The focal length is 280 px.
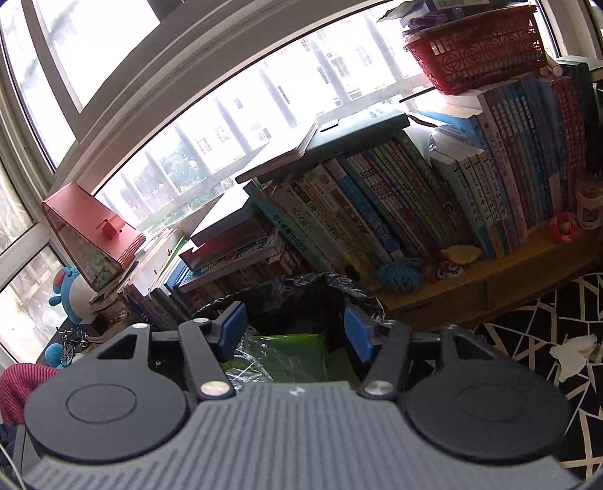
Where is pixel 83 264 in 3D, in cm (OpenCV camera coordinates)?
(-49.4, 5.3, 50.4)

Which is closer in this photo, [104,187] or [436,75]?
[436,75]

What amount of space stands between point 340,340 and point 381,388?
0.23m

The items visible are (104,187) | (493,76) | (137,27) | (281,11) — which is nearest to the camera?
(493,76)

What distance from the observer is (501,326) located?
32.3 cm

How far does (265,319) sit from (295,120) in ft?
1.31

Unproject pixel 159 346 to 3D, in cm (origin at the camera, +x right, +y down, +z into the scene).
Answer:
(-4.8, 3.6, 8.4)

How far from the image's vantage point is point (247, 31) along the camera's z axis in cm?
35.3

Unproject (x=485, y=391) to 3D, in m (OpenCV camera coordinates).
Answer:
(0.041, 0.033, 0.045)

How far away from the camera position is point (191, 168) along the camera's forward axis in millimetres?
615

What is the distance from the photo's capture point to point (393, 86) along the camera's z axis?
1.534 feet

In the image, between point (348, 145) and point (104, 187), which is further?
point (104, 187)

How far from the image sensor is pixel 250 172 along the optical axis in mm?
337

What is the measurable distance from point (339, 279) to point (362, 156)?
0.17 metres

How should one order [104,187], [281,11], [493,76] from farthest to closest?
[104,187] > [281,11] > [493,76]

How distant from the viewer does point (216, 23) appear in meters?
0.33

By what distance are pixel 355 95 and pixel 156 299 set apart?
0.54m

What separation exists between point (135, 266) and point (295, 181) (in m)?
0.38

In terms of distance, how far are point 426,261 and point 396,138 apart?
189mm

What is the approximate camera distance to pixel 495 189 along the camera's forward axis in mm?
279

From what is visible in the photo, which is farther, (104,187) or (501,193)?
(104,187)

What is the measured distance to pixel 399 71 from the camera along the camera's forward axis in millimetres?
447

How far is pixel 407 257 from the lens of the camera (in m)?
0.41
